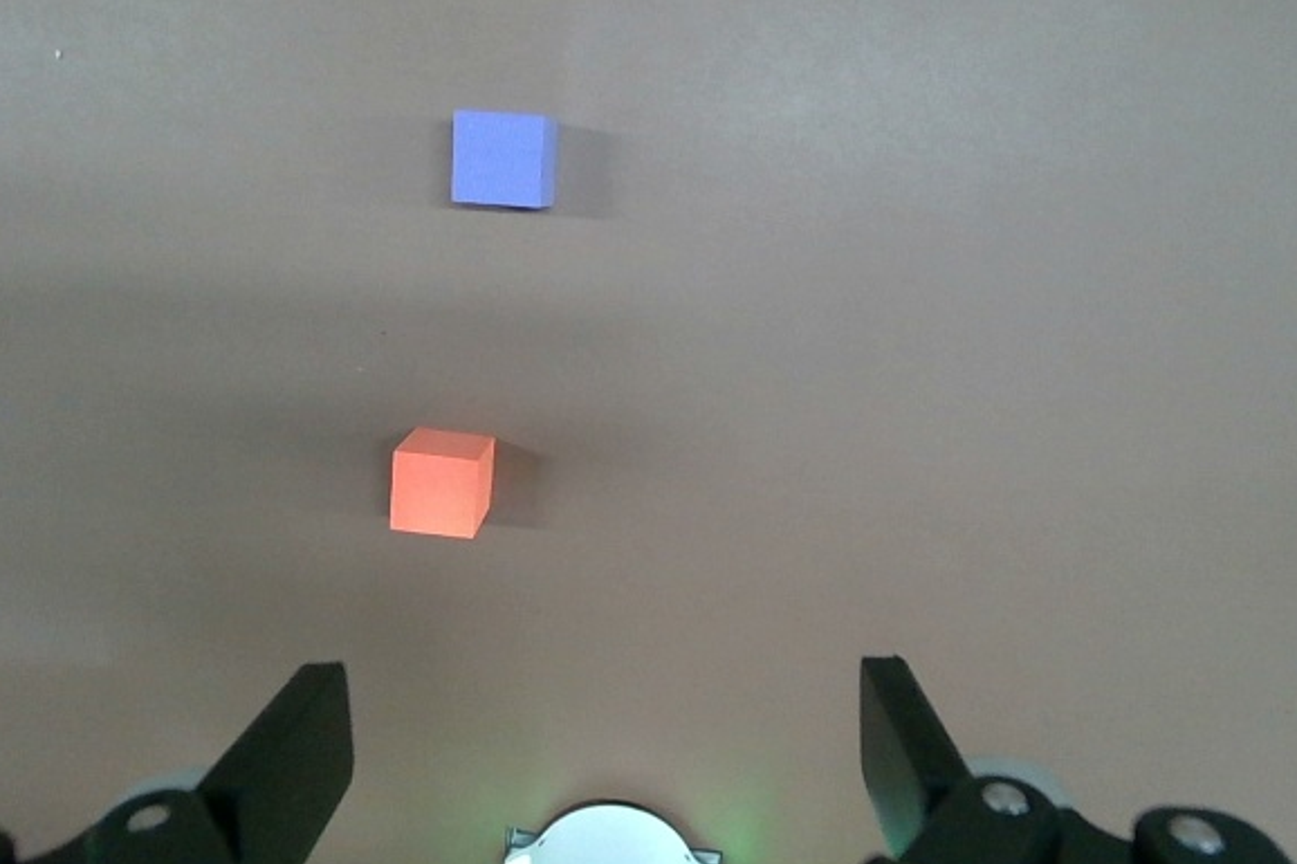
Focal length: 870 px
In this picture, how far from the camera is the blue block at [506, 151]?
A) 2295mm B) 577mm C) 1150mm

B) 577mm

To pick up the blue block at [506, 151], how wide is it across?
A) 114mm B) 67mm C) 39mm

B) 67mm

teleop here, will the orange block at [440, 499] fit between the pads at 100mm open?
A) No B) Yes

B) Yes

